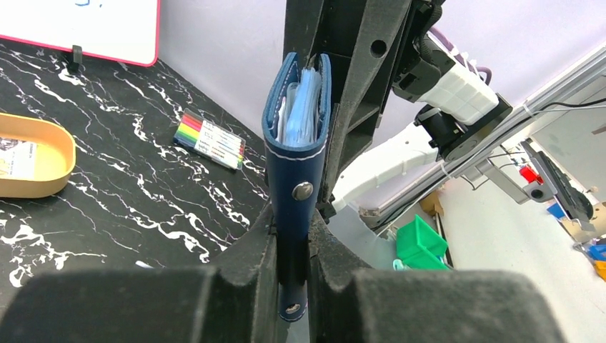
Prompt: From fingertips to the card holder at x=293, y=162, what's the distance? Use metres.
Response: Roughly 0.067 m.

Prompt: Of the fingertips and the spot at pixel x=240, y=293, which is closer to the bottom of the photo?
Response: The spot at pixel x=240, y=293.

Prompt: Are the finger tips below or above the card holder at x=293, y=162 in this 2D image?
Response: Below.

